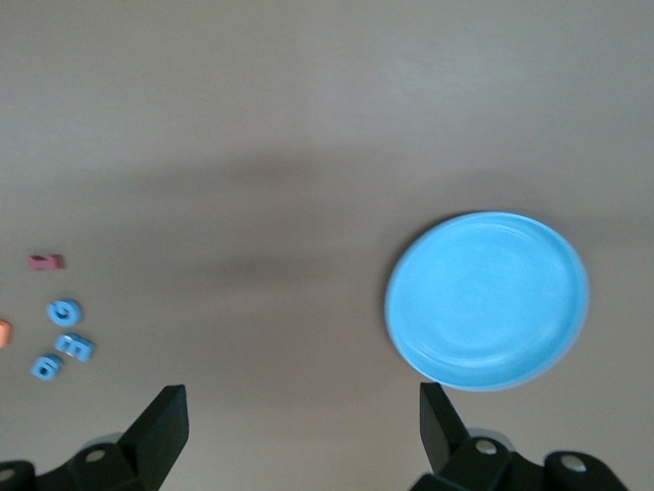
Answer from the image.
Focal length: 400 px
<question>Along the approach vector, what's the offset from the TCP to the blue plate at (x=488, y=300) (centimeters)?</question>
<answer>Approximately 25.1 cm</answer>
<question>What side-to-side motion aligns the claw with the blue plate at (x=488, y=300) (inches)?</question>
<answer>Right 7.2 in</answer>
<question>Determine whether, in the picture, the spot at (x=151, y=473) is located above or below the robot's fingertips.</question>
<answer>Below</answer>
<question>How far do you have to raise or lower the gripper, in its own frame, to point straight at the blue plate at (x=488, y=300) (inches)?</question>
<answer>Down 1.0 in</answer>
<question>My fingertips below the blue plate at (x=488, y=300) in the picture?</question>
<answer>Yes</answer>
